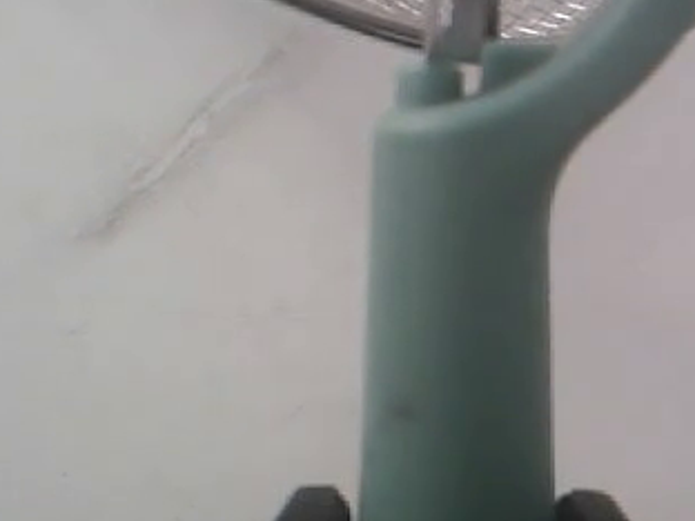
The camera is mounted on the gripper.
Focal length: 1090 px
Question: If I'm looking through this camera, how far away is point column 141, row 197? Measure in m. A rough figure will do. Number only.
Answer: 0.32

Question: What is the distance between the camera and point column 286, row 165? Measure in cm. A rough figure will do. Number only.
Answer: 32

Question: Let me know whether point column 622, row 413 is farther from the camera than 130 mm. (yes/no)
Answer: Yes

